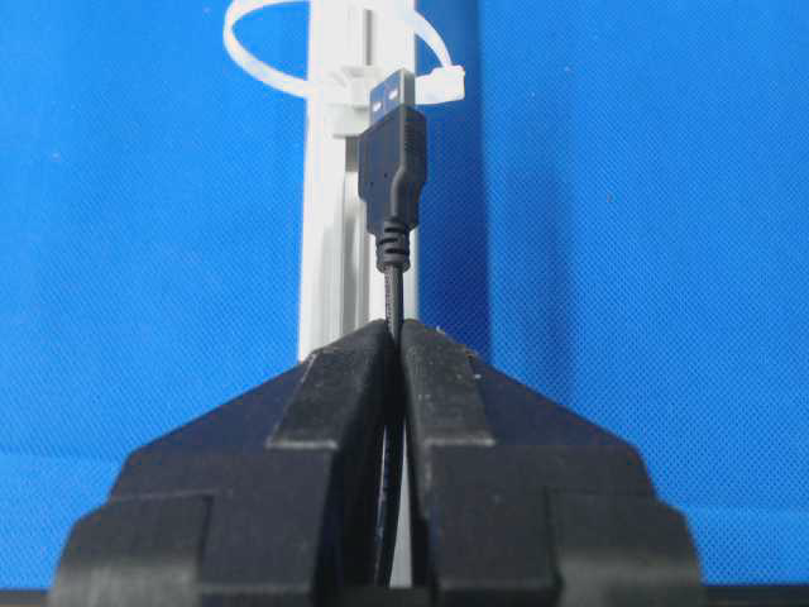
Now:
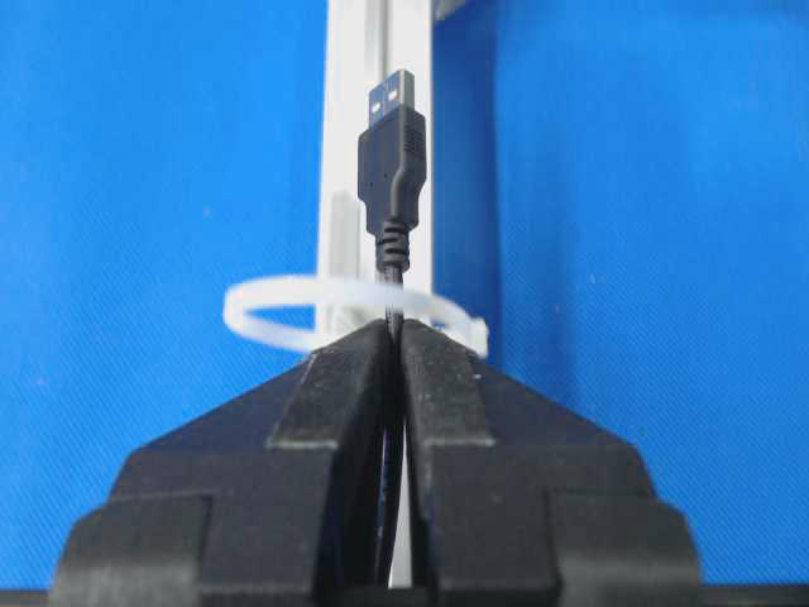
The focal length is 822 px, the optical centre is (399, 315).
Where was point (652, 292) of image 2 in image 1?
[621, 81]
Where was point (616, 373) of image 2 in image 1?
[587, 151]
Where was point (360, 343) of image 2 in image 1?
on the gripper
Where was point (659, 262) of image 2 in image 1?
[627, 55]
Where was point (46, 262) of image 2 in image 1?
[58, 55]
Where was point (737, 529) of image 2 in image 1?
[696, 282]
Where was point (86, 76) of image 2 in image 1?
out of view
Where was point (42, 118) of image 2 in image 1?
out of view
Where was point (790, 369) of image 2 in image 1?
[748, 147]
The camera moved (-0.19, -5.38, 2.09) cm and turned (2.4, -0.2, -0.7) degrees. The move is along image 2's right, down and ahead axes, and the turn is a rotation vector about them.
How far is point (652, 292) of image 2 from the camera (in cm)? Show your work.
Match in image 1: (621, 81)
Lens distortion: small
Without the rotation = (621, 81) rotated by (-2.4, 0.2, 0.7) degrees = (624, 120)
Shift in y = 120 - 292 = -172 px
Pixels from centre = 120 - 315 = -195 px
Depth = (focal length * move down - pixels from centre * move ahead) / shift = (822 * (-5.38) - (-195) * 2.09) / (-172) = (-4422.36 - (-407.55)) / (-172) = -4014.81 / (-172) = 23.3 cm
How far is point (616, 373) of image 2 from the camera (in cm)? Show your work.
Match in image 1: (587, 151)
Lens distortion: small
Without the rotation = (587, 151) rotated by (-2.4, 0.2, 0.7) degrees = (590, 189)
Shift in y = 189 - 373 = -184 px
Pixels from centre = 189 - 315 = -126 px
Depth = (focal length * move down - pixels from centre * move ahead) / shift = (822 * (-5.38) - (-126) * 2.09) / (-184) = (-4422.36 - (-263.34)) / (-184) = -4159.02 / (-184) = 22.6 cm
